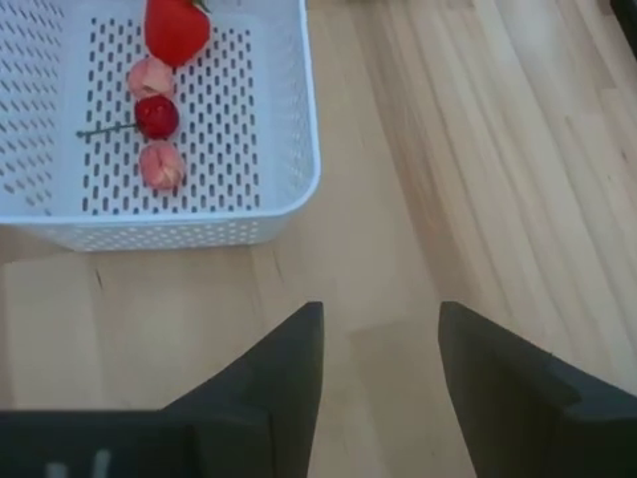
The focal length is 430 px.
### Find the depth of the small red fruit at (x=162, y=165).
10 inches

### how wide is the small red fruit at (x=162, y=165), more than 2 inches? Write 1 for yes and 0 for no.
0

